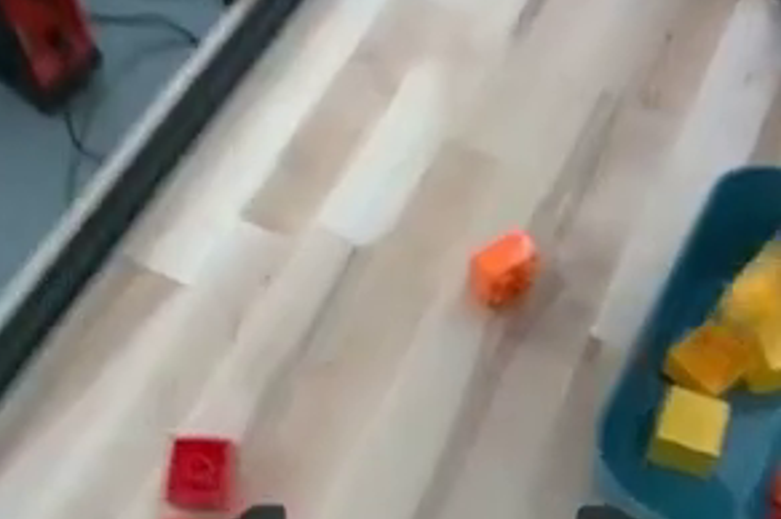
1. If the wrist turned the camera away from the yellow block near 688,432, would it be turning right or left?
Left.
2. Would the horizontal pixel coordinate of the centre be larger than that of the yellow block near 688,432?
No.
